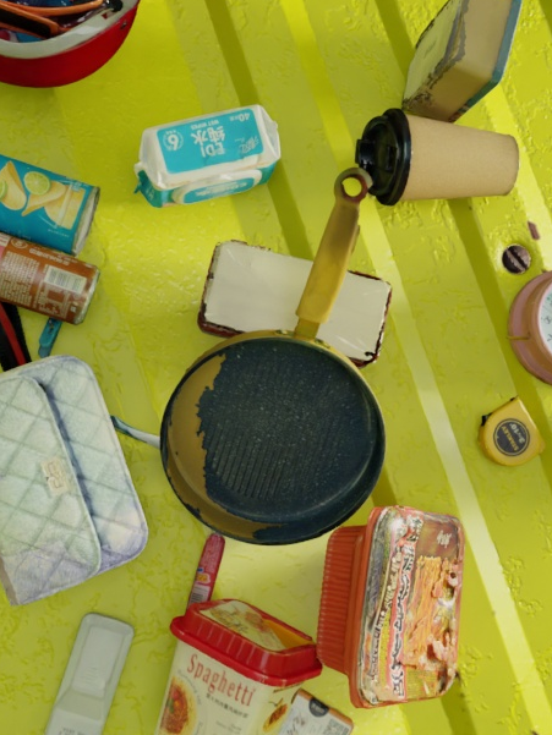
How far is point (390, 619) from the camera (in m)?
0.941
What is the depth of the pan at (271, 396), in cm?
95.5
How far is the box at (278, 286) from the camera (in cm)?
102.2
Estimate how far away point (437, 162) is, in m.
1.030
